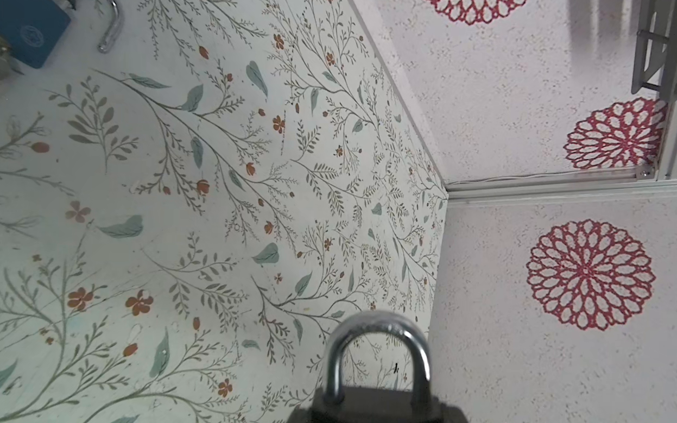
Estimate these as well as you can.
The camera is separated from point x=264, y=412 by 0.356 metres.
The range from the camera to point x=318, y=220 is 0.433 metres.
Relative to the camera, point x=181, y=313 is deeper than point x=10, y=122 by 0.072 metres.
The 3D distance between point x=181, y=313 and point x=590, y=87 comes to 0.638 metres.
Of the two, point x=75, y=31 and point x=590, y=87, the farther is point x=590, y=87.
Relative to the camera, point x=600, y=187 sits at a depth of 0.674 metres.
